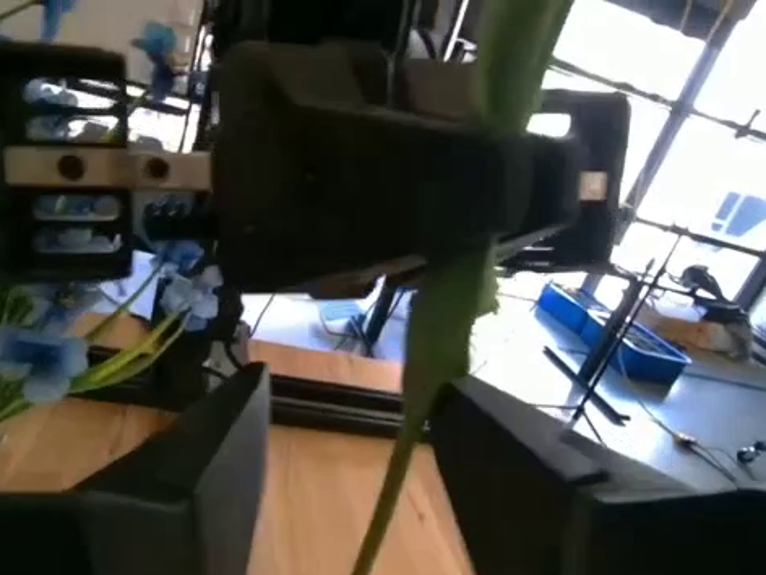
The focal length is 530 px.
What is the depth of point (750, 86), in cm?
341.4
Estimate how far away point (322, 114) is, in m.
0.090
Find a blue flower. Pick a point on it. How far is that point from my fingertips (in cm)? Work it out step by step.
Where the fingertips would meet: at (357, 382), depth ≈ 10.9 cm
Blue flower: at (41, 358), depth ≈ 20.4 cm
Ahead = object depth - fingertip depth = 20.4 - 10.9 = 9.5 cm
Right of the fingertips ≈ -11.4 cm
Down from the fingertips ≈ 0.7 cm
Straight-line distance = √(ahead² + right² + down²) = √(9.5² + (-11.4)² + 0.7²) = 14.9 cm
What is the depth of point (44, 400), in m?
0.204
